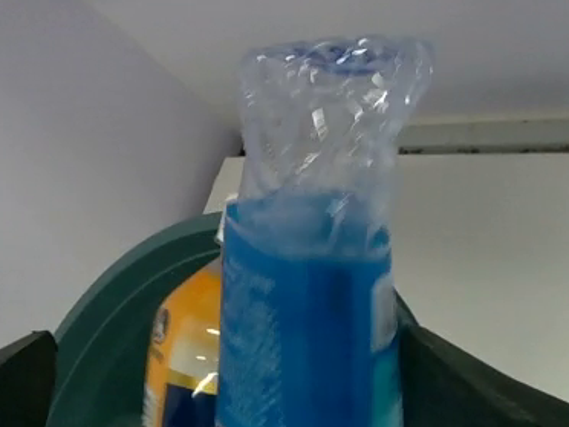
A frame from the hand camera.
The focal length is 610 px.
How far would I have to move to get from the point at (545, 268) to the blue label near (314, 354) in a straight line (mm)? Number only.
341

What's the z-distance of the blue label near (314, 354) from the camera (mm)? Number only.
135

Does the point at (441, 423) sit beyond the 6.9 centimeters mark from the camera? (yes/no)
yes

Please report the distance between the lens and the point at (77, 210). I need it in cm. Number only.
58

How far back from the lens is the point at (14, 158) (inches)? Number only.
21

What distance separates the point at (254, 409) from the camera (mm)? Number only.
146

